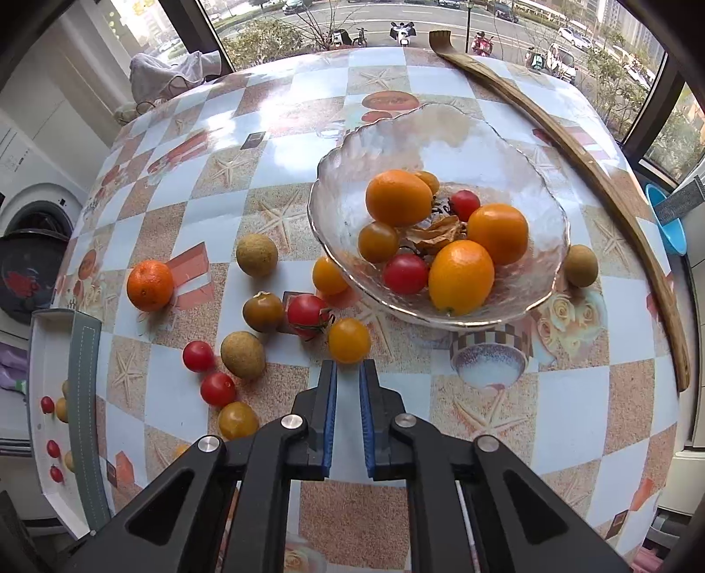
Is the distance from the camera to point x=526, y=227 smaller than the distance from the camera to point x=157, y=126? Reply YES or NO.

YES

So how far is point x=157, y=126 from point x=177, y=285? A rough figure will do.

roughly 32 centimetres

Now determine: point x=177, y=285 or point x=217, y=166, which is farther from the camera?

point x=217, y=166

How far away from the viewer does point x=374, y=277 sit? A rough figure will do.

roughly 14 centimetres

